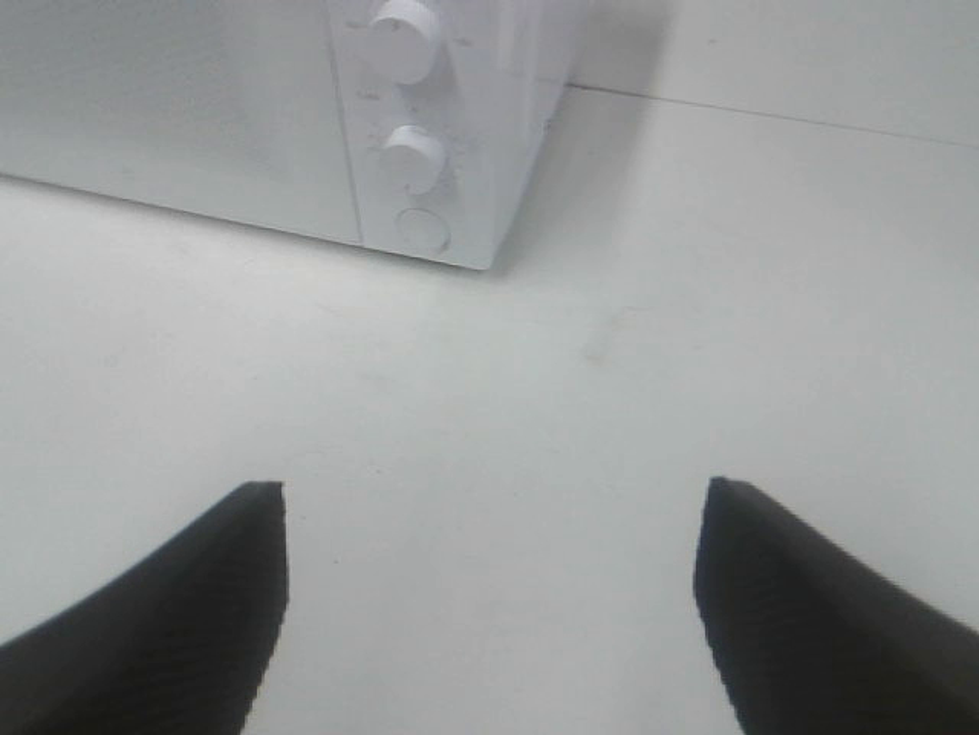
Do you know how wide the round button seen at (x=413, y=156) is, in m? Maybe 0.035 m.
